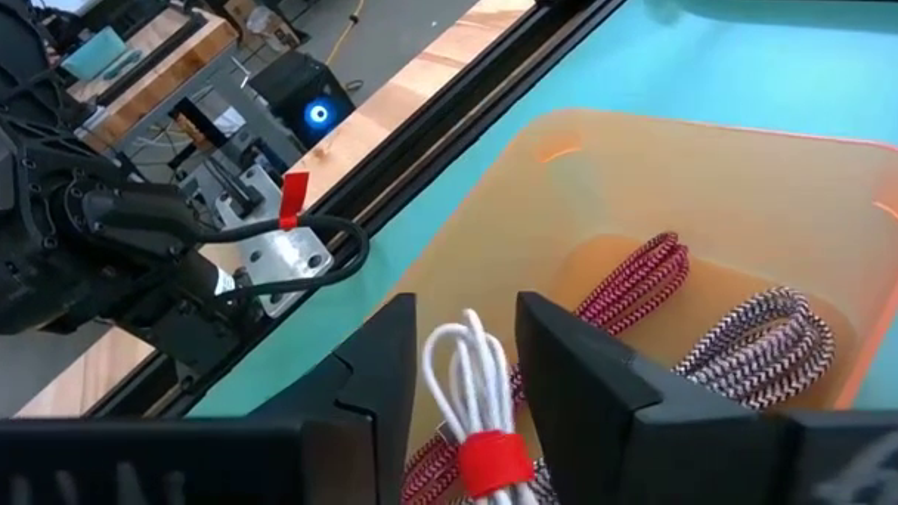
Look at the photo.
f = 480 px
the brown tray seen at [789, 166] left or right of hand: Right.
Aim at the brown tray seen at [789, 166] image vertical direction: Up.
tool tip to the brown tray seen at [789, 166] along axis: 3 centimetres.
